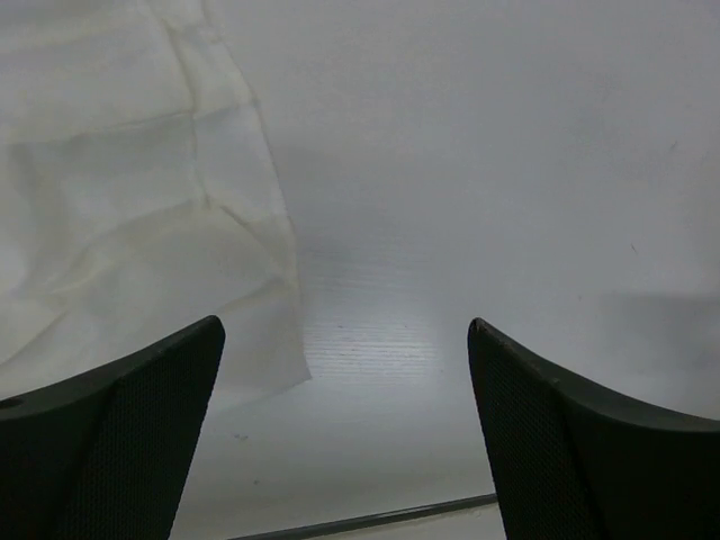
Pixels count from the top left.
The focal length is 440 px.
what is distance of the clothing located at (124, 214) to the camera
9.5 in
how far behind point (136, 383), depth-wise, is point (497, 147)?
9.0 in
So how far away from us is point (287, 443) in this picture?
12.4 in
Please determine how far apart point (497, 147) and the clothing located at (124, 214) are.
9.9 in
